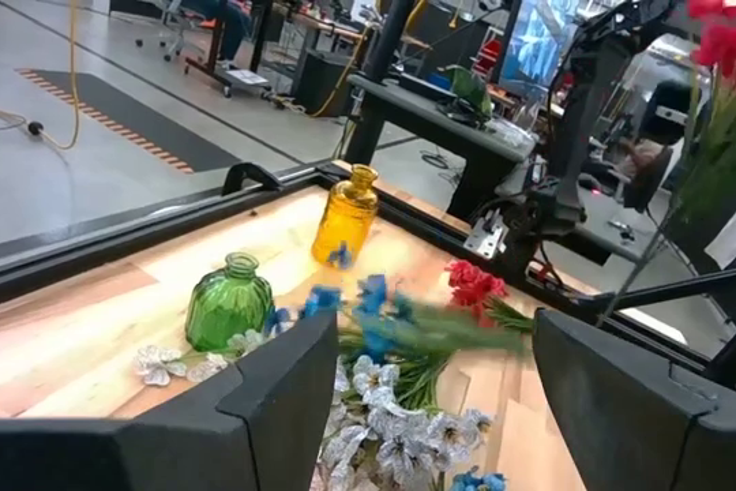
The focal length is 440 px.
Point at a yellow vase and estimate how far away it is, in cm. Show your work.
Location: (350, 206)
Edges: (333, 262), (365, 165)
Apparent size = √((365 - 333)² + (262 - 165)²) = 102 px
True size ≈ 12.8 cm
Depth = focal length · true size / apparent size = 440 · 12.8 / 102 = 55.2 cm
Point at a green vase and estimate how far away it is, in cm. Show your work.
Location: (233, 299)
Edges: (186, 319), (267, 282)
Apparent size = √((267 - 186)² + (319 - 282)²) = 89 px
True size ≈ 7.2 cm
Depth = focal length · true size / apparent size = 440 · 7.2 / 89 = 35.6 cm
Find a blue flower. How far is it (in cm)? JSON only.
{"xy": [338, 259], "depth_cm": 56.5}
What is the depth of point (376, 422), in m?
0.311
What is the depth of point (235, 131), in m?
3.272
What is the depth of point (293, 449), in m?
0.074
